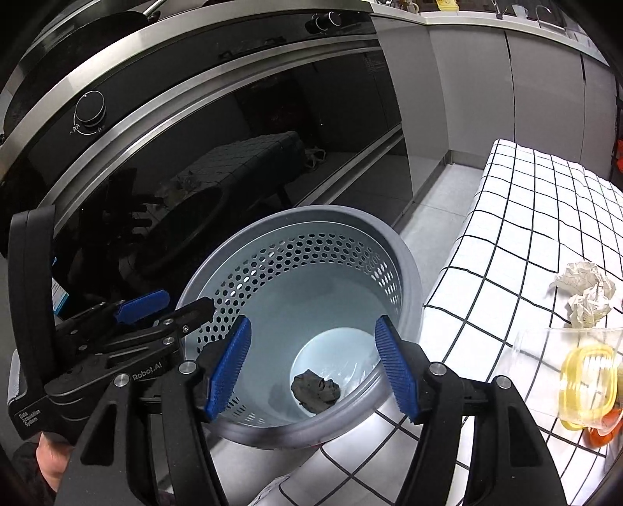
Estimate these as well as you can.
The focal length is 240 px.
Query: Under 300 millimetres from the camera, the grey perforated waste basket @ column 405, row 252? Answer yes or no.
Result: yes
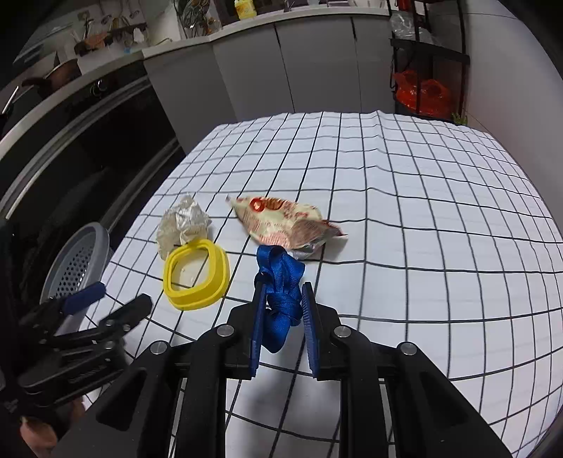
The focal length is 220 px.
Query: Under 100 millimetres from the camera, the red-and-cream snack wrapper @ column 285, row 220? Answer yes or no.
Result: no
